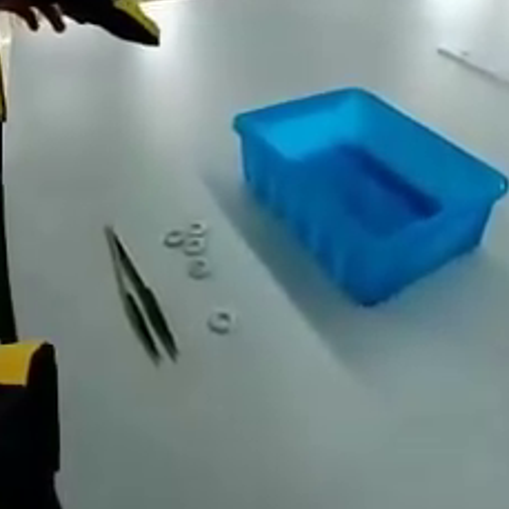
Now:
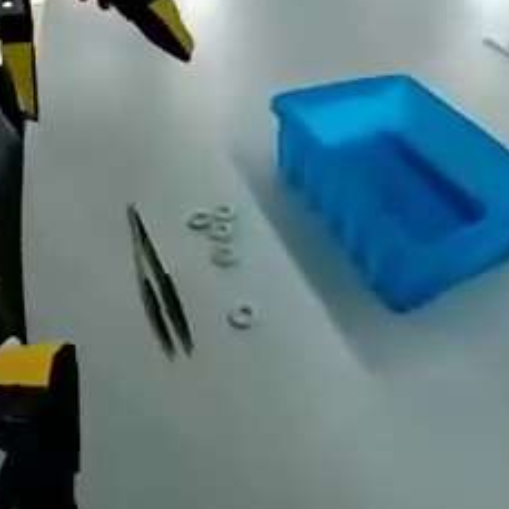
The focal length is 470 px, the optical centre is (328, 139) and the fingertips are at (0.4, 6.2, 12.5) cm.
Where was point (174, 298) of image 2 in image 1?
[155, 309]
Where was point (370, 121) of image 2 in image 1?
[328, 133]
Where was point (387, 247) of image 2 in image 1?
[352, 248]
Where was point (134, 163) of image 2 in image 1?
[107, 186]
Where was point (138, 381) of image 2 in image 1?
[124, 388]
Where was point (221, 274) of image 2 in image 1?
[197, 285]
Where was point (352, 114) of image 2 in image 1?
[310, 128]
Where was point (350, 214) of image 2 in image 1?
[314, 221]
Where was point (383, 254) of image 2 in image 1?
[348, 254]
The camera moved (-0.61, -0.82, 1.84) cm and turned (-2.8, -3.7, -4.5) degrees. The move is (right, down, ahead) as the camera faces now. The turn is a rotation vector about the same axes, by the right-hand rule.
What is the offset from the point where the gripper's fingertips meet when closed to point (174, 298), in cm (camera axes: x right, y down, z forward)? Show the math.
Same point in image 1: (155, 309)
Lens distortion: too large to triangulate
Depth by eye ≈ 23.5 cm
Right of the camera ≈ -8.4 cm
Down from the camera ≈ 8.6 cm
From the fingertips = (right, down, depth) − fingertips = (-8.4, 8.6, 23.5) − (0.4, 6.2, 12.5) = (-8.8, 2.4, 11.0) cm
Between the fingers? no
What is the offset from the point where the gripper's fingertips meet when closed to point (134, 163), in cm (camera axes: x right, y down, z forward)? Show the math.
Same point in image 1: (107, 186)
Lens distortion: too large to triangulate
Depth by eye ≈ 33.0 cm
Right of the camera ≈ -14.5 cm
Down from the camera ≈ 1.8 cm
From the fingertips = (right, down, depth) − fingertips = (-14.5, 1.8, 33.0) − (0.4, 6.2, 12.5) = (-14.9, -4.4, 20.5) cm
Between the fingers? no
